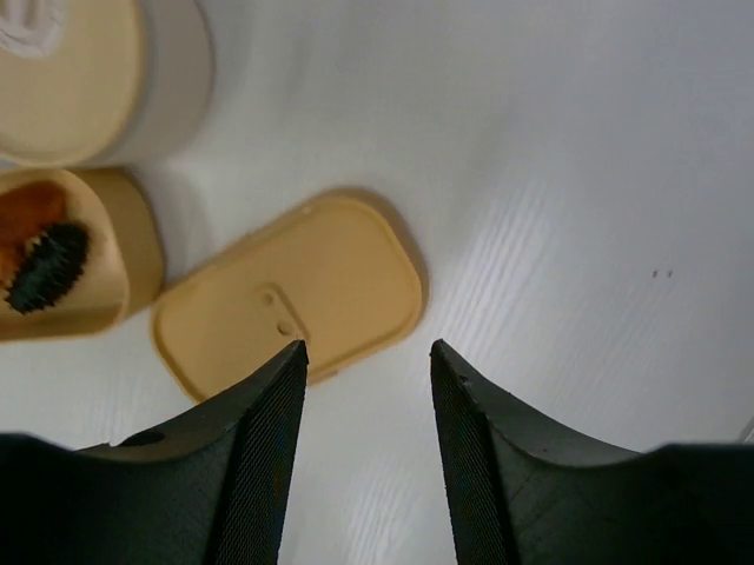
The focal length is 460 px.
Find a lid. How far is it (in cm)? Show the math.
Position in the image: (331, 277)
Edges: (252, 236), (327, 376)
Apparent size = sqrt((327 - 252)^2 + (376 - 236)^2) = 159 px
True size: about 9.9 cm
Distance = focal length * true size / apparent size = 460 * 9.9 / 159 = 28.6 cm
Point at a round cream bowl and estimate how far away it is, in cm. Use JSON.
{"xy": [108, 77], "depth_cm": 19.5}
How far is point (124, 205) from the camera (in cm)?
26.2
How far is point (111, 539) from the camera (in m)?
0.04
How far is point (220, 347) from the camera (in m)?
0.30
